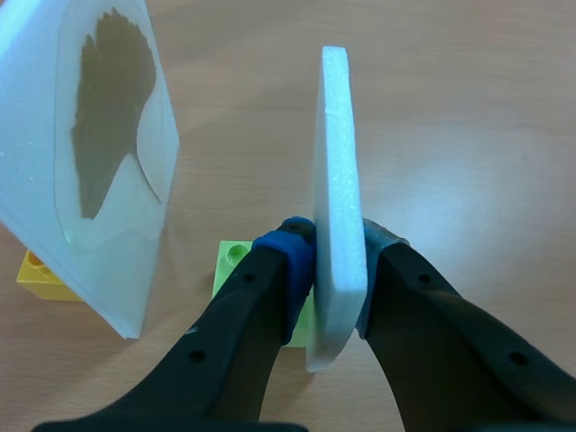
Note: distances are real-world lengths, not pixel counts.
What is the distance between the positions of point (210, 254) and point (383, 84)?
12.9 centimetres

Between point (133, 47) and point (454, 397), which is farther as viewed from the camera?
point (133, 47)

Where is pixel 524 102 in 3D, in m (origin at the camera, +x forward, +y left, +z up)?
(0.215, -0.128, 0.062)

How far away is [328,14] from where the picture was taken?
23.4cm

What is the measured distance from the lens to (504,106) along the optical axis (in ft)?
0.696

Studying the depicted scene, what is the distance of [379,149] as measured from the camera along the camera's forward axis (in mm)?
190

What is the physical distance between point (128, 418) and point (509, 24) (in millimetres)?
289

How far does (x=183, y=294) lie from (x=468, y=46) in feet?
0.693

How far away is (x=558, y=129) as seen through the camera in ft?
0.682

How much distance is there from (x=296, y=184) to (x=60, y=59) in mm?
110

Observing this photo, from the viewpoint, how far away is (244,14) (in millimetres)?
227

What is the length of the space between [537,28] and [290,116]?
17.9 cm

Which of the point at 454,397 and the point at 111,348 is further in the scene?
the point at 111,348

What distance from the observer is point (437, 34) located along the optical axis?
23.6 centimetres

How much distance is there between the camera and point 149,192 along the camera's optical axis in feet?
0.456

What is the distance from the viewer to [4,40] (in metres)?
0.064

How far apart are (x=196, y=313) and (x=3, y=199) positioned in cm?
8.9

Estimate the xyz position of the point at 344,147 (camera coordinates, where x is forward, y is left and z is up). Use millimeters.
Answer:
(114, -16, 19)

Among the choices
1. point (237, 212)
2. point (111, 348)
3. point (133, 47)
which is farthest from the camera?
point (237, 212)

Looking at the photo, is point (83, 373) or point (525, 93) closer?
point (83, 373)

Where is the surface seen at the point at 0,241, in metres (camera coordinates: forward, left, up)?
(0.151, 0.108, -0.010)

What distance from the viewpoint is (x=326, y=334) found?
113 mm

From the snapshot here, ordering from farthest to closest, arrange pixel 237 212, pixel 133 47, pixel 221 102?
1. pixel 221 102
2. pixel 237 212
3. pixel 133 47
